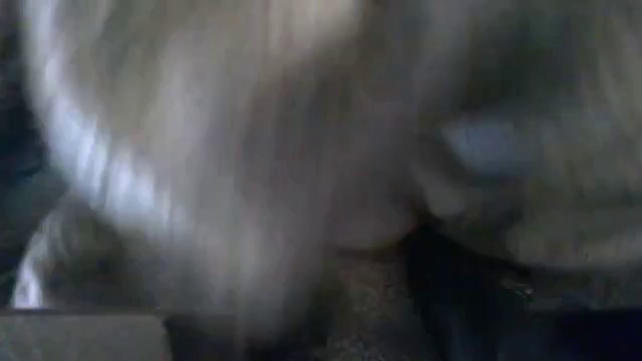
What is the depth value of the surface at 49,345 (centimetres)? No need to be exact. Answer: 4
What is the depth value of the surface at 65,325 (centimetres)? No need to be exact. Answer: 4
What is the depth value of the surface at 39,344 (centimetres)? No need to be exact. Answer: 4
